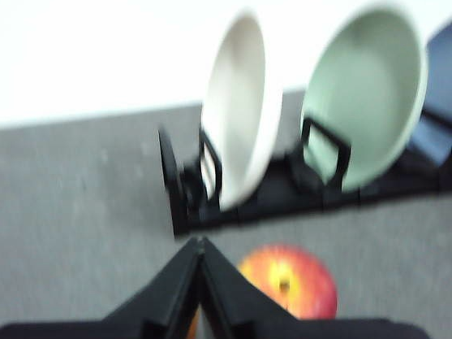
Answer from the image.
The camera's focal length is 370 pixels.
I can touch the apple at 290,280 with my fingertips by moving 2.4 in to the right, 3.4 in down and 4.2 in forward.
